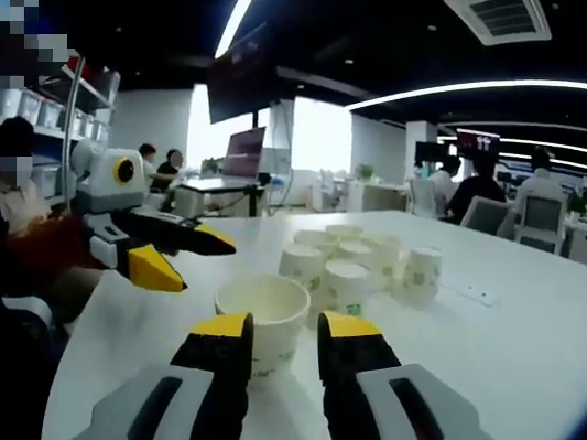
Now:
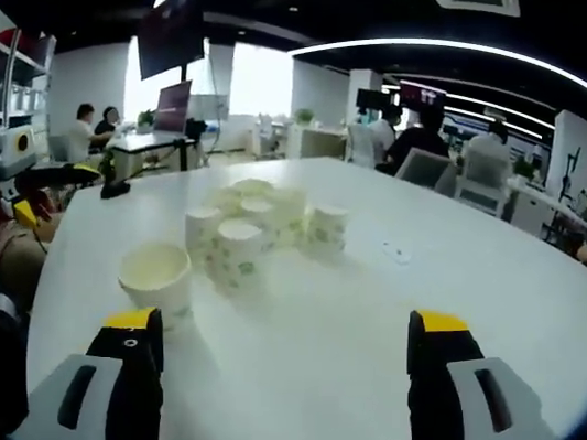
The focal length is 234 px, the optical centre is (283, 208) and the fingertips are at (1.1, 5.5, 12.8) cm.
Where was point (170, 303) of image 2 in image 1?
[280, 342]
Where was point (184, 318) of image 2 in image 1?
[287, 361]
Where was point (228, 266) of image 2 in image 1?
[335, 307]
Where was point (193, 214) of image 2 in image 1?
[290, 252]
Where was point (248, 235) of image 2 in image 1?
[358, 274]
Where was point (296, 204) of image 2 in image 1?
[391, 248]
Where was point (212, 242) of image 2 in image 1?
[311, 283]
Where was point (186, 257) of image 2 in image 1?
[304, 292]
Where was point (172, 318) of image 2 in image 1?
[276, 360]
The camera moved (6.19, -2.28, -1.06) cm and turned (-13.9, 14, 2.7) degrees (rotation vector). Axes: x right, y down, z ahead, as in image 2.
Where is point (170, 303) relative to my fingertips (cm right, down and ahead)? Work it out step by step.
In image 1: (280, 342)
Lens distortion: too large to triangulate
Depth ~ 17.3 cm
Right of the camera ~ -9.8 cm
Down from the camera ~ 8.3 cm
From the fingertips = (right, down, depth) - fingertips = (-9.8, 8.3, 17.3) - (1.1, 5.5, 12.8) = (-10.9, 2.8, 4.5) cm
Between the fingers? no
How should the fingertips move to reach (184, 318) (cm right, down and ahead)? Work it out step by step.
In image 1: (287, 361)
Lens distortion: too large to triangulate
Depth ~ 19.5 cm
Right of the camera ~ -9.6 cm
Down from the camera ~ 10.7 cm
From the fingertips = (right, down, depth) - fingertips = (-9.6, 10.7, 19.5) - (1.1, 5.5, 12.8) = (-10.7, 5.2, 6.7) cm
Between the fingers? no
